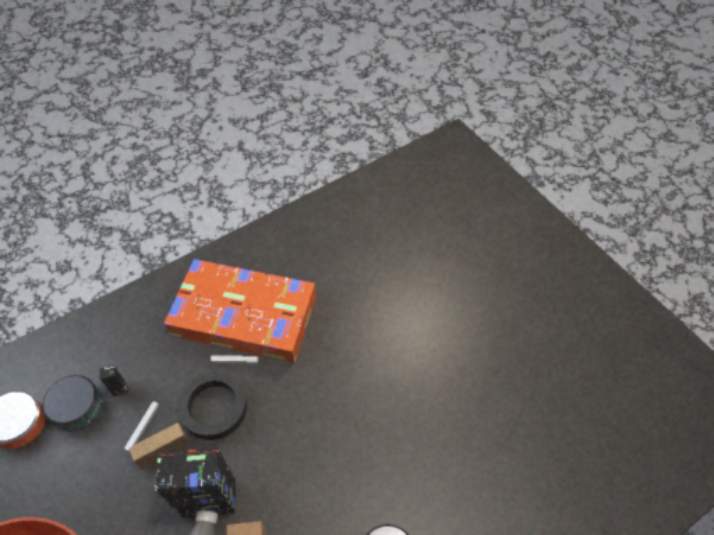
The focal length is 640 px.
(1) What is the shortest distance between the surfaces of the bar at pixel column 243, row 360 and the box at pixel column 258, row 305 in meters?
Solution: 0.008
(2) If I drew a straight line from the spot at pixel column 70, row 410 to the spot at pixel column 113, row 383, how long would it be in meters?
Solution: 0.075
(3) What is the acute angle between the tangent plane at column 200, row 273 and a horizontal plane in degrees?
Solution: 0
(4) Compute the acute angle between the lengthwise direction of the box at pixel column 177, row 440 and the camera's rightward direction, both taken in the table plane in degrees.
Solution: 30
